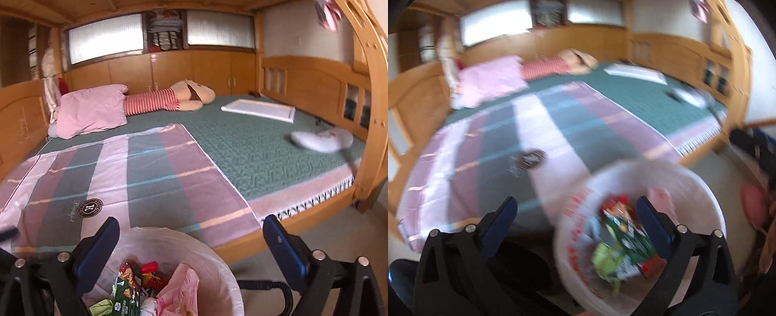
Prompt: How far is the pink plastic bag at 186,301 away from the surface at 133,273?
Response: 9.7cm.

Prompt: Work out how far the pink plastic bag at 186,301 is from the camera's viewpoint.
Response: 20.9cm.

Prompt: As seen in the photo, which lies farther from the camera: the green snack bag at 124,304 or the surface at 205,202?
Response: The surface at 205,202.

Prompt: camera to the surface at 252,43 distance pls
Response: 157.1cm.

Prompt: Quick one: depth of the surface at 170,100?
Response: 126.2cm.

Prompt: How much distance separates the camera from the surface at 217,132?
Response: 86.5cm.

